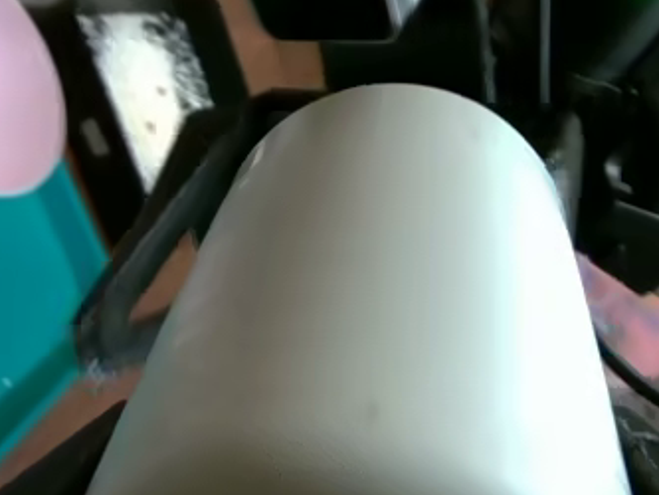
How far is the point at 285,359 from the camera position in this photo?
0.071 meters

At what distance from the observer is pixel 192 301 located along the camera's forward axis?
8.8cm

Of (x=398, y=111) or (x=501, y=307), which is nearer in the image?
(x=501, y=307)

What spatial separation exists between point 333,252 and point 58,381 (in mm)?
309

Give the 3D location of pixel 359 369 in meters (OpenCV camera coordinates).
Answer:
(0.003, 0.013, 0.069)

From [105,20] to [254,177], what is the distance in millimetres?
433

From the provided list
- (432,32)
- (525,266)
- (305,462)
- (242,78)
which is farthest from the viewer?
(242,78)

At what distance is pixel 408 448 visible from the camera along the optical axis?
2.45 inches

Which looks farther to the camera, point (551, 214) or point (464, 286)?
point (551, 214)

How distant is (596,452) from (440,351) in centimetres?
2.1

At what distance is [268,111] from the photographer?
18.0 centimetres

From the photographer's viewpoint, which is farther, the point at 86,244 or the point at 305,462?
the point at 86,244

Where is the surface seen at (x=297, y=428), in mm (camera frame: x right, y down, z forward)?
(-3, 18, 64)

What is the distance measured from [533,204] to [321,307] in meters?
0.044

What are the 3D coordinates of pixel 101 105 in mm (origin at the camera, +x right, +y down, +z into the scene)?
(-148, -93, 425)

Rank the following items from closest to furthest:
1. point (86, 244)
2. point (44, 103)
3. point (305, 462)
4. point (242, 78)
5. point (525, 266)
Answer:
point (305, 462), point (525, 266), point (44, 103), point (86, 244), point (242, 78)

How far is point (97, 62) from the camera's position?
0.426 meters

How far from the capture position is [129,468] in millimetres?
69

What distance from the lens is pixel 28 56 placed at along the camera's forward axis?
34.4 centimetres

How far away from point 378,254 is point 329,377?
0.019 m

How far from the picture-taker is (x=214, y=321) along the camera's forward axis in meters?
0.081

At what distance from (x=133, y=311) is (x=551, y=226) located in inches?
3.64

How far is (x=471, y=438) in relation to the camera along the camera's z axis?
0.208 ft
